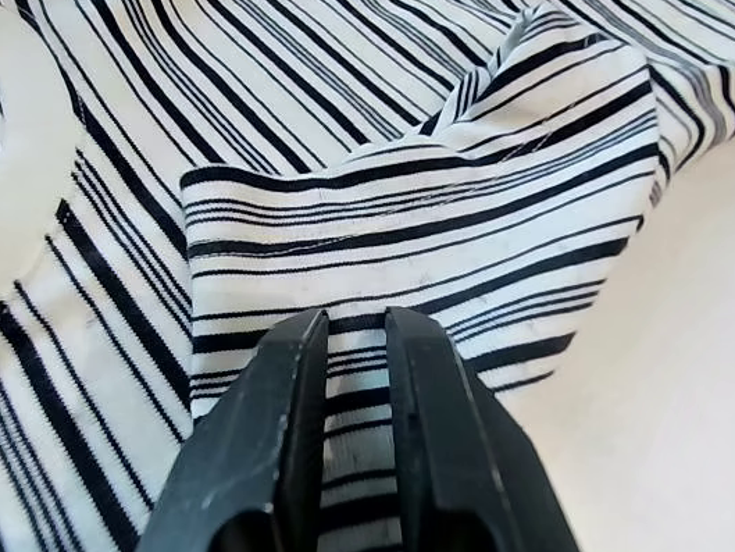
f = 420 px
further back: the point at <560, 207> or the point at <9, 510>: The point at <560, 207>.
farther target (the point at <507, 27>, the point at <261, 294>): The point at <507, 27>.
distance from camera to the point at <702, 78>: 14.4 centimeters.
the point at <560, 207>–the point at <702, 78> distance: 8.1 centimeters.
